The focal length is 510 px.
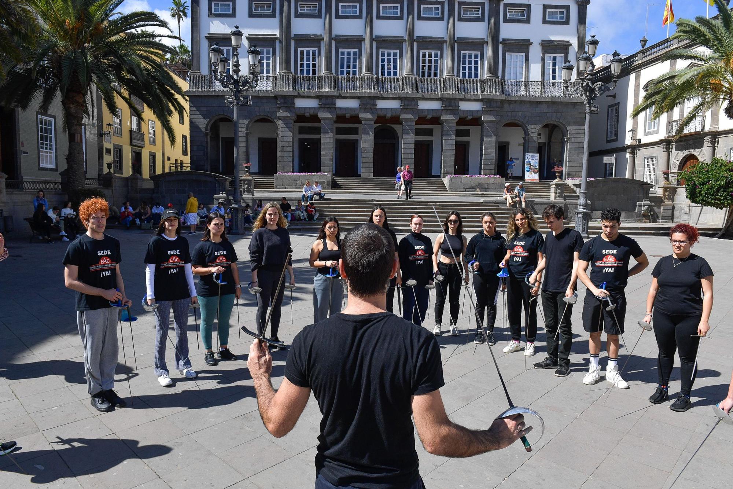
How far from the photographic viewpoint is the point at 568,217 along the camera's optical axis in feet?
77.7

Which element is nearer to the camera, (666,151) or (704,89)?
(704,89)

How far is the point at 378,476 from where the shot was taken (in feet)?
6.36

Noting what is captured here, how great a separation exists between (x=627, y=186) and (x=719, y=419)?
2431cm

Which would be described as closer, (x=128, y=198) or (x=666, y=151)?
(x=128, y=198)

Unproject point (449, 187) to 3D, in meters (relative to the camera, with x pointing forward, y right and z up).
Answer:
(30.19, 4.90, 3.35)

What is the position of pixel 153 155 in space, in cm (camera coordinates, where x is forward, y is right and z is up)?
(4209, -1747, 728)

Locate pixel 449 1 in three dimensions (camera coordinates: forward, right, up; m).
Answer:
(32.84, 5.33, 15.53)

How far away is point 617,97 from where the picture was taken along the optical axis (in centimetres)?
3616

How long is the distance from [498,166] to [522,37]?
858 centimetres

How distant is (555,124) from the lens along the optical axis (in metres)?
35.8

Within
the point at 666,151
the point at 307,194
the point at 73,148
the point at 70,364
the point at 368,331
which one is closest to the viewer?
the point at 368,331

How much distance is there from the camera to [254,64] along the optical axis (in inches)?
743

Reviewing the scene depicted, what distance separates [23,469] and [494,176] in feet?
95.4

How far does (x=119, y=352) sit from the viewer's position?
21.7ft

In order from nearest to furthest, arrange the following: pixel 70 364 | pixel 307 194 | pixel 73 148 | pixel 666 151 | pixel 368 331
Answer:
1. pixel 368 331
2. pixel 70 364
3. pixel 73 148
4. pixel 307 194
5. pixel 666 151

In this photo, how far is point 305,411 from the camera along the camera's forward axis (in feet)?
15.8

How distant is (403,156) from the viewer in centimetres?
3297

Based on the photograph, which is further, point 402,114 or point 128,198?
point 402,114

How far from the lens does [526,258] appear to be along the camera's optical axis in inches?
253

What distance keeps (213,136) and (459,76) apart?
17.1 m

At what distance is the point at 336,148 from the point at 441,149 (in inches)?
293

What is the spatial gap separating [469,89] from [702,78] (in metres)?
15.1
